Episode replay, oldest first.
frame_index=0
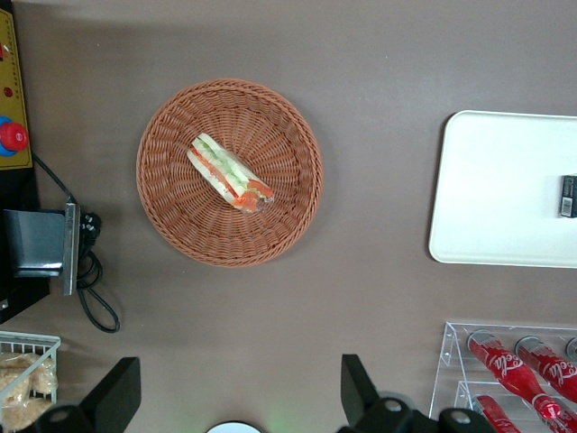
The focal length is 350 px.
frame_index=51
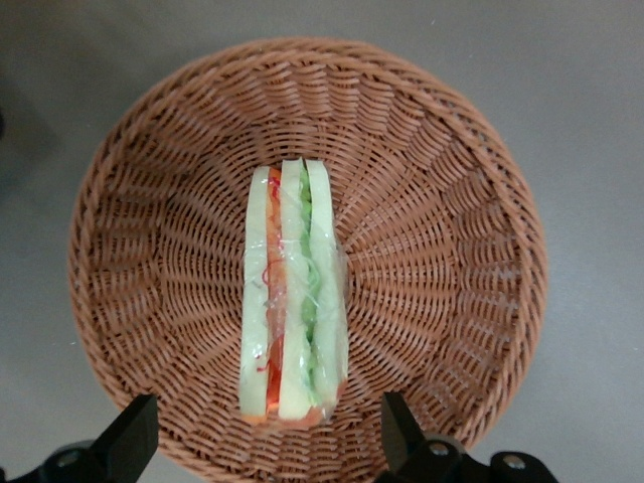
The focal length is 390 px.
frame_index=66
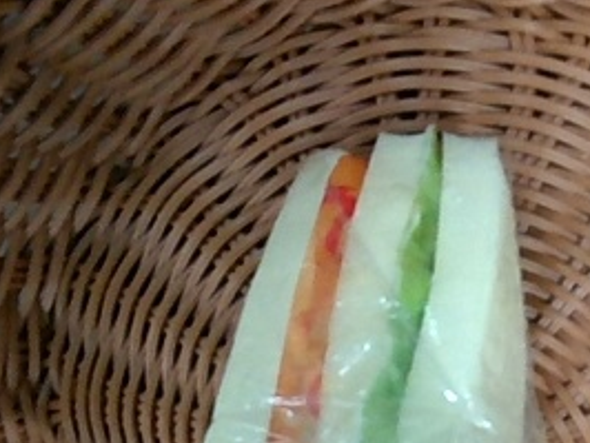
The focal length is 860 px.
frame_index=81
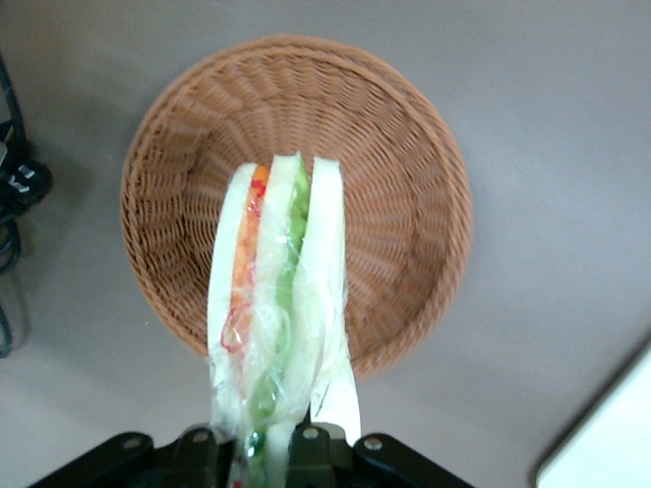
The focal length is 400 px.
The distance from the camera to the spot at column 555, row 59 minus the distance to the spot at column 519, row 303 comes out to -5.1 cm.
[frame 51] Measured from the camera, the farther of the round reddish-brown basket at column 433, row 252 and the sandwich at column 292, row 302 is the round reddish-brown basket.
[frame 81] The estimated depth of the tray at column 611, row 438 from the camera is 39.9 cm.
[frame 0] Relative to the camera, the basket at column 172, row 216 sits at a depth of 58.4 cm.
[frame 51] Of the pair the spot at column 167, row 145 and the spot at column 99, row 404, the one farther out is the spot at column 99, row 404.
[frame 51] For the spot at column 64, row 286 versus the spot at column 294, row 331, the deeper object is the spot at column 64, row 286.
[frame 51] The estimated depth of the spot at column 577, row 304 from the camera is 27.8 cm.
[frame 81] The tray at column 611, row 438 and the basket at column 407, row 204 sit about 32.2 cm from each other.
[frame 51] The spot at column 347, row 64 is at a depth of 21.2 cm.
